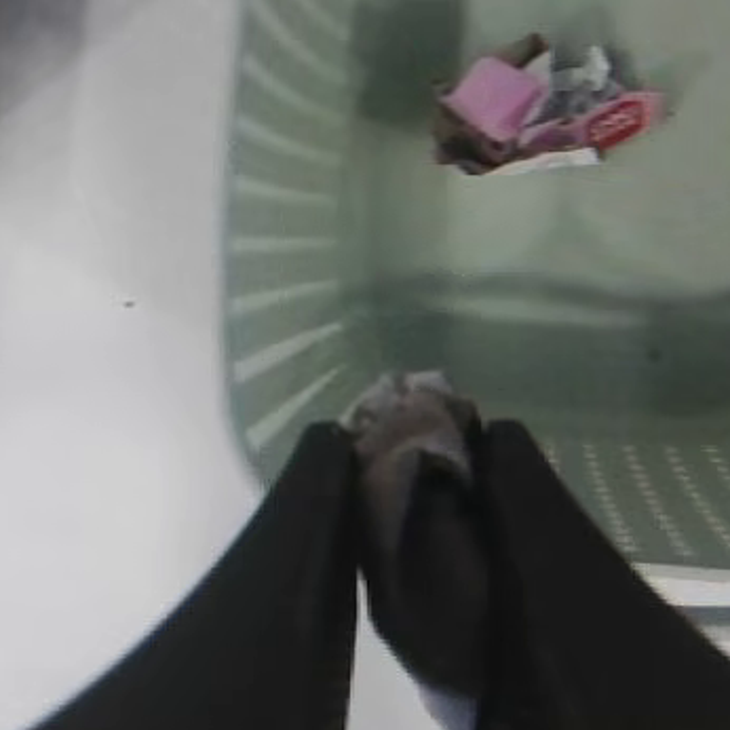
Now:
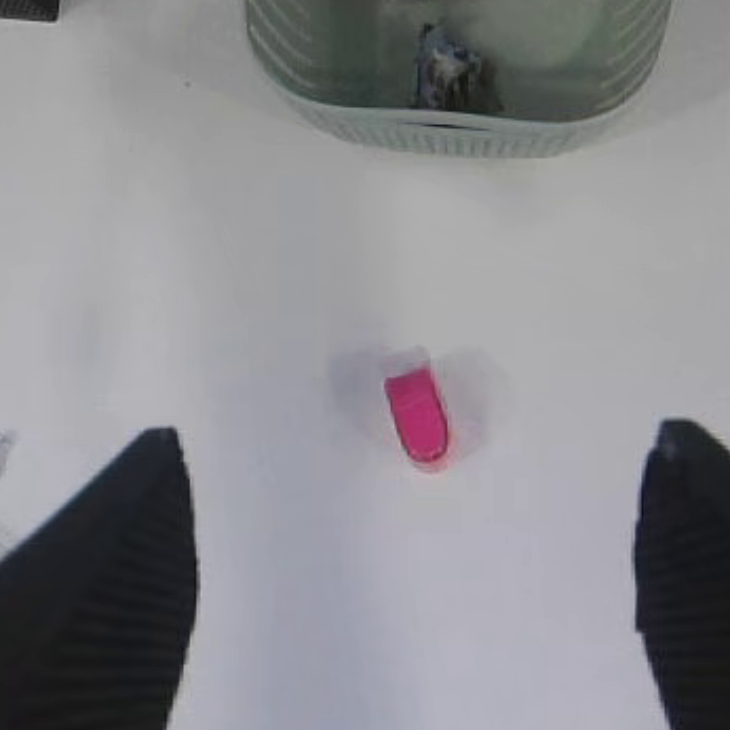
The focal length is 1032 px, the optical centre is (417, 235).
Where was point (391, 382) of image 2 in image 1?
out of view
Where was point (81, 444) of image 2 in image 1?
out of view
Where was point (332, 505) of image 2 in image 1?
out of view
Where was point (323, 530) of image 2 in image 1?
out of view
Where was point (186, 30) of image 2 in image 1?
[128, 208]
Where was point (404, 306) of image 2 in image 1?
hidden
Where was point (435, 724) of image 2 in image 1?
out of view
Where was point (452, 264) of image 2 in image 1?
hidden
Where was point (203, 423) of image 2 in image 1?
out of view
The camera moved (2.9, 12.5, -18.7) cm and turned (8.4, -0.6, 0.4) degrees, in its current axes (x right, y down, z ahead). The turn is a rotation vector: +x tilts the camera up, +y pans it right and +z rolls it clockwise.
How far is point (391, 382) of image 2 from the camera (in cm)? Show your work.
Match in image 1: out of view, so can't triangulate
Estimated depth: about 40.7 cm
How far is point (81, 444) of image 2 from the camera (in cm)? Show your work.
Match in image 1: out of view, so can't triangulate
Estimated depth: about 42.7 cm
